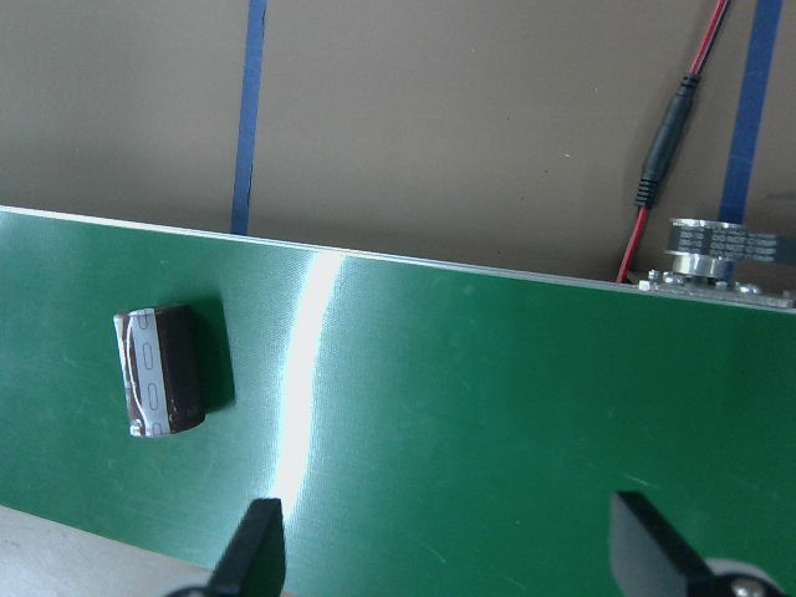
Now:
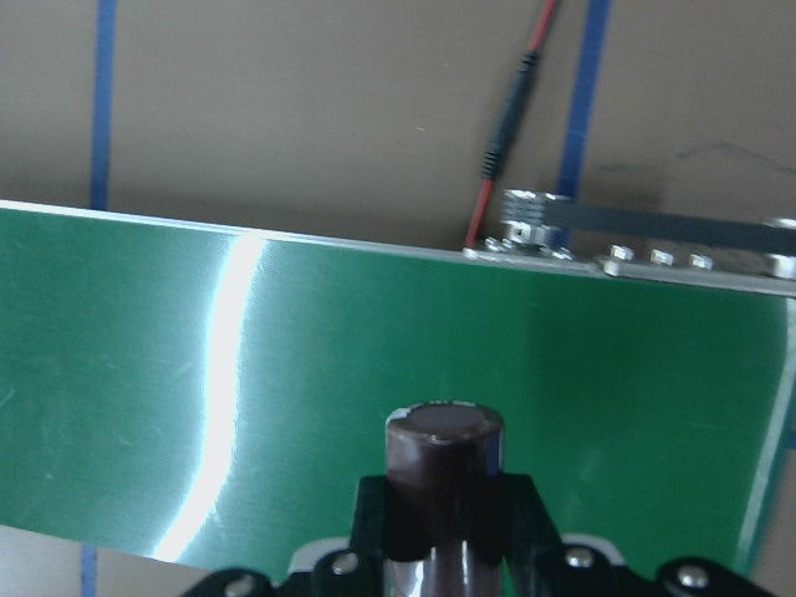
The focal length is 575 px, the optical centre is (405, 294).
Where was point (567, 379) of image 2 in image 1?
[752, 423]
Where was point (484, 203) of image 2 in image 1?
[639, 232]
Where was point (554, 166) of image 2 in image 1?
[715, 193]
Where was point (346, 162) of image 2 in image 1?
[488, 190]
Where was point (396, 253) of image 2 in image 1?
[561, 283]
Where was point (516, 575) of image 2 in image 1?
on the gripper
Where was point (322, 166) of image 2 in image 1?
[463, 194]
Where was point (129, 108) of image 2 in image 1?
[273, 139]
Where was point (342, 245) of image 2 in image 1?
[503, 275]
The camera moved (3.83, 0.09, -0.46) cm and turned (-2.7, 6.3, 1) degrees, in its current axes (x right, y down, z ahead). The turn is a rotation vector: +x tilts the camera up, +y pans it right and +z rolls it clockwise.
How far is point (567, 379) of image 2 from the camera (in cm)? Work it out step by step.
In image 1: (752, 423)
Lens distortion: small
Corrected for the turn = (752, 423) rotated by (2.7, -6.3, -1) degrees = (670, 383)
Shift in x = 670 − 567 = 103 px
Pixels from centre = 670 − 405 = 265 px
Depth = (focal length × move right − pixels from centre × move ahead) ÷ shift = (575 × 3.83 − 265 × (-0.46)) ÷ 103 = (2202.25 − (-121.9)) ÷ 103 = 2324.15 ÷ 103 = 22.6 cm
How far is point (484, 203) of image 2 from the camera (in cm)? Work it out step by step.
In image 1: (639, 232)
Lens distortion: small
Corrected for the turn = (639, 232) rotated by (2.7, -6.3, -1) degrees = (568, 204)
Shift in x = 568 − 484 = 84 px
Pixels from centre = 568 − 405 = 163 px
Depth = (focal length × move right − pixels from centre × move ahead) ÷ shift = (575 × 3.83 − 163 × (-0.46)) ÷ 84 = (2202.25 − (-74.98)) ÷ 84 = 2277.23 ÷ 84 = 27.1 cm
